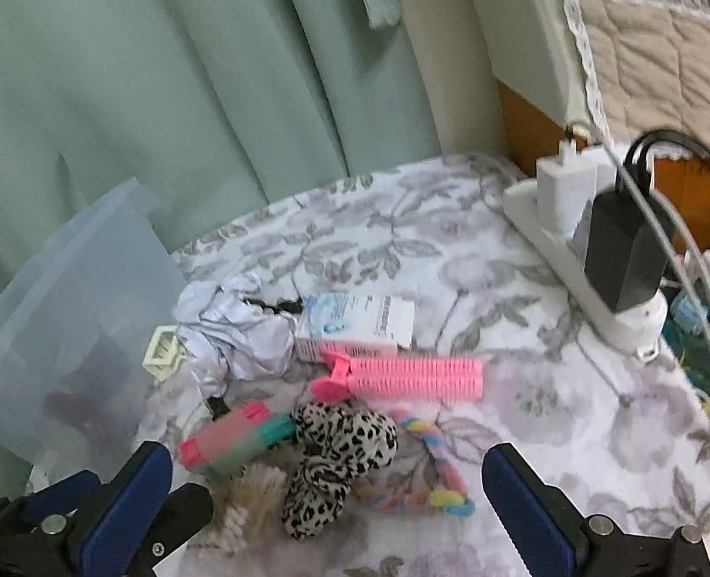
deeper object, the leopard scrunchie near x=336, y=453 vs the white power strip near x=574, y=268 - The white power strip
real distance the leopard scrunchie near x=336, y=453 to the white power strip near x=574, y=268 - 7.7in
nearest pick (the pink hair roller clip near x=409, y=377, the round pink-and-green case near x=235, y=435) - The round pink-and-green case
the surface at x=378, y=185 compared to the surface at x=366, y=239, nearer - The surface at x=366, y=239
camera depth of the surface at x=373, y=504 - 7.0in
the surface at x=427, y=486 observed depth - 7.0in
